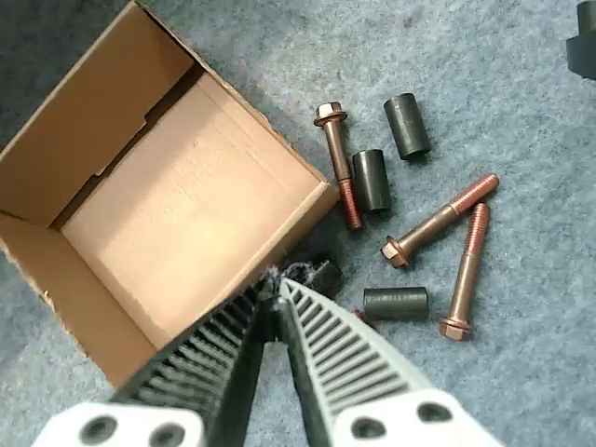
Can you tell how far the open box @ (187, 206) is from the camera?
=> 10.7 inches.
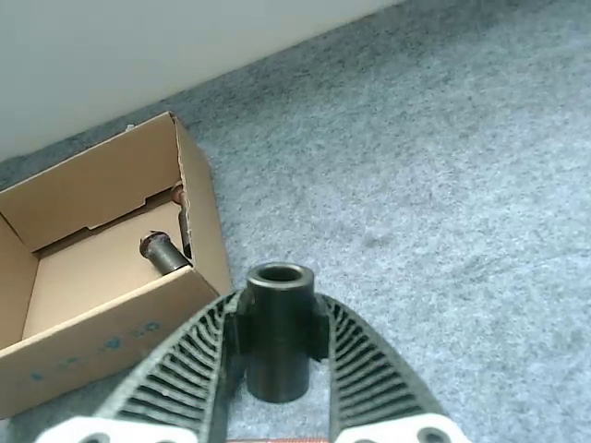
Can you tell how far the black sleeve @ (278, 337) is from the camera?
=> 4.1 inches.
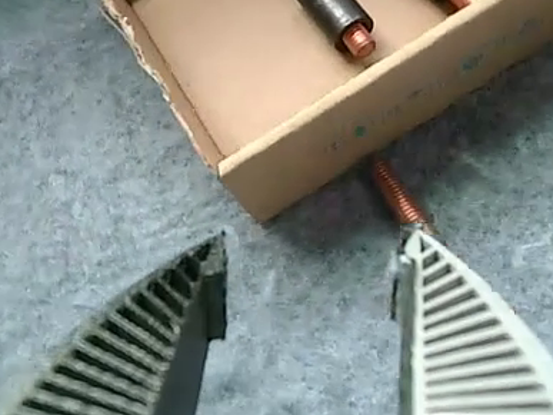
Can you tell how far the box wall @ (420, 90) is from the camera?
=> 8.4 inches.
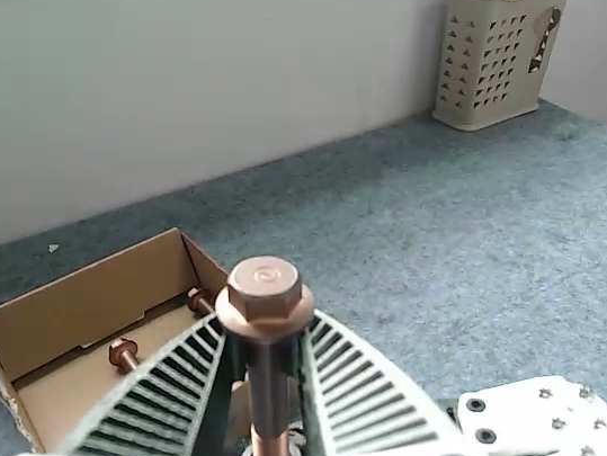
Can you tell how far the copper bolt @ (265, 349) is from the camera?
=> 4.5 inches.
